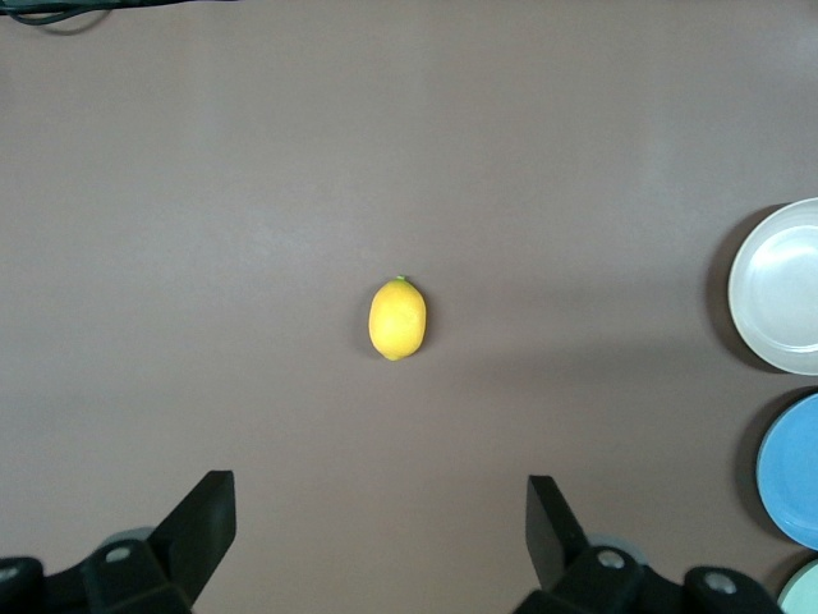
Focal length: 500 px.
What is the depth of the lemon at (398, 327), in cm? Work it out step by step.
Real size ≈ 9.1 cm
Endpoints: (398, 276), (398, 360)
Apparent size = 360 − 276 = 84 px
Distance from the camera = focal length × real size / apparent size = 500 × 9.1 / 84 = 54.2 cm
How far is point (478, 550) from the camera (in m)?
0.60
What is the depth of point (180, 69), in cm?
56.5
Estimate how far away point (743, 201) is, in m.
0.56
